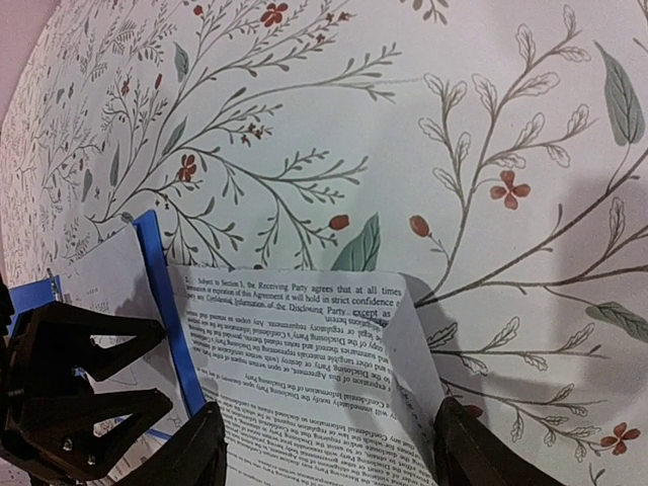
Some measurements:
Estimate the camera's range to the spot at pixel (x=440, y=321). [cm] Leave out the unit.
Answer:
11.3
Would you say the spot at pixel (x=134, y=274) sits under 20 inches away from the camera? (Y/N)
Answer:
Y
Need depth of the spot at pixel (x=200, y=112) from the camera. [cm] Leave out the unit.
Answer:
16.3
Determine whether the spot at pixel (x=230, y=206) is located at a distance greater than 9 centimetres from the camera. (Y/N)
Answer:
Y
